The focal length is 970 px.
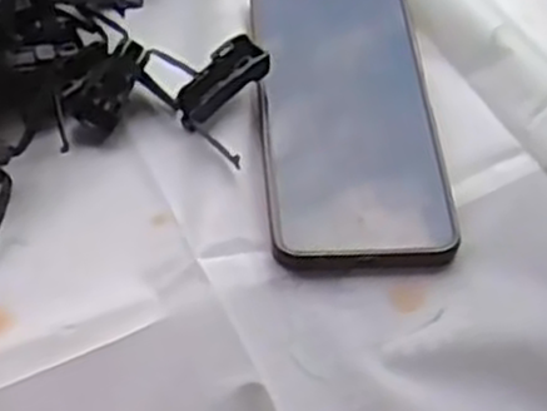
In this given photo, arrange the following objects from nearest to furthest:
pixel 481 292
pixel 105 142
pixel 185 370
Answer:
1. pixel 185 370
2. pixel 481 292
3. pixel 105 142

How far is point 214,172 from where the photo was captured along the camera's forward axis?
0.419 meters

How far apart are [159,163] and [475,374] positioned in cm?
16.0

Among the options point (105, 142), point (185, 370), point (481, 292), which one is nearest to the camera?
point (185, 370)

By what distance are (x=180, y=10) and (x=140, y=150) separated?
95 millimetres

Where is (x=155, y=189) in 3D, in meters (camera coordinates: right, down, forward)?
(-0.051, -0.007, 0.417)

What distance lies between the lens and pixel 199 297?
37.6cm

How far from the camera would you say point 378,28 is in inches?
18.93

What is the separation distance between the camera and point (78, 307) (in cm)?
38.3

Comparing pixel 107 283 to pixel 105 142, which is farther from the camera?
pixel 105 142

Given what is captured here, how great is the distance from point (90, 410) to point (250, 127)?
0.150 metres

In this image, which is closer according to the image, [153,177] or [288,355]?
[288,355]

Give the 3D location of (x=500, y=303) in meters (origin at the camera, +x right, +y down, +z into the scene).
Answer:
(0.090, 0.039, 0.390)

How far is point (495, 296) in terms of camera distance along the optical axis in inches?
15.47

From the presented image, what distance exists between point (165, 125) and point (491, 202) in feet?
0.484

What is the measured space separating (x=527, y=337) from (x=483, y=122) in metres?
0.114

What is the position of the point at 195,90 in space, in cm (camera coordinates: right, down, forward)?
(-3.5, -5.2, 43.7)

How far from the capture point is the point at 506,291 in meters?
0.395

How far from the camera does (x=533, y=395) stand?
0.370 m

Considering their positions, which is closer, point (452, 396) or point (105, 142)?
point (452, 396)

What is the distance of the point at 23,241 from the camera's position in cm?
40.3

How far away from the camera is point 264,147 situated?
1.409 ft

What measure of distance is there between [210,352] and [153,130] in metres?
0.123
